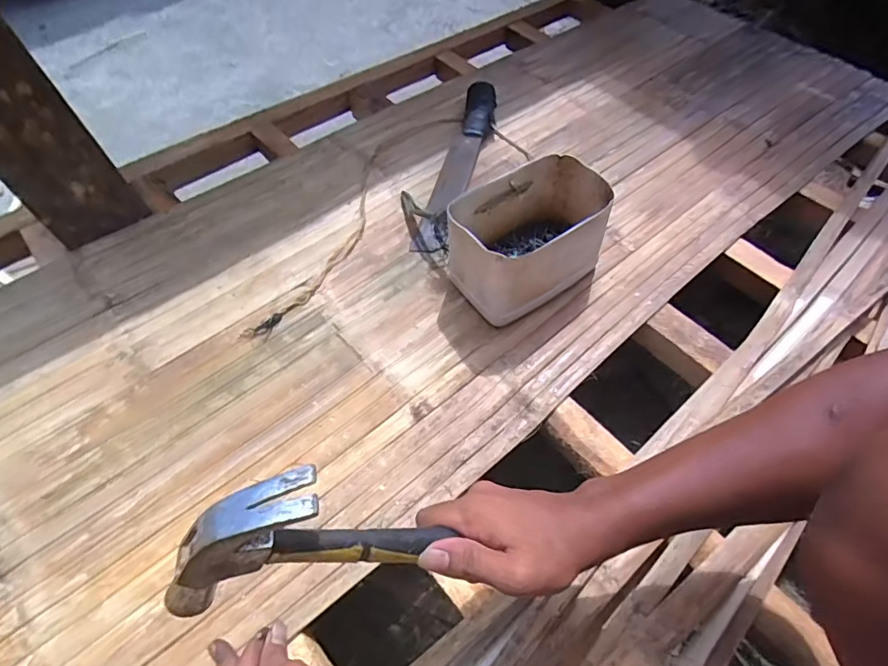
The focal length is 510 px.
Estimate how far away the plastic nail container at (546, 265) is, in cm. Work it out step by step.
Edges: (450, 281), (611, 187)
True size ≈ 22.8 cm
Size in pixels = √((611 − 450)² + (281 − 187)²) = 186 px
Depth = focal length × true size ÷ size in pixels = 510 × 22.8 ÷ 186 = 62.5 cm
